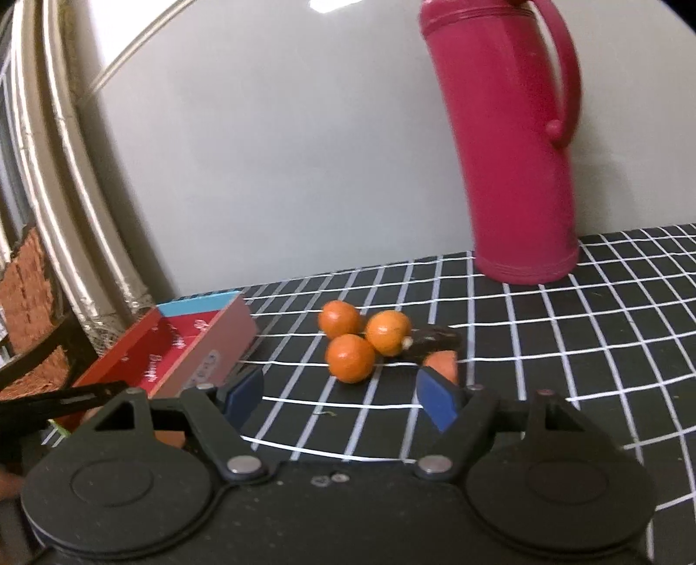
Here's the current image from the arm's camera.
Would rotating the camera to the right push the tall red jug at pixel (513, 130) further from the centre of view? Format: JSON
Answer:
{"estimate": "no"}
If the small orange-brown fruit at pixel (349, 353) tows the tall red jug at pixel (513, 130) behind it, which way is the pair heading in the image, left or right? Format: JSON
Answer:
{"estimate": "left"}
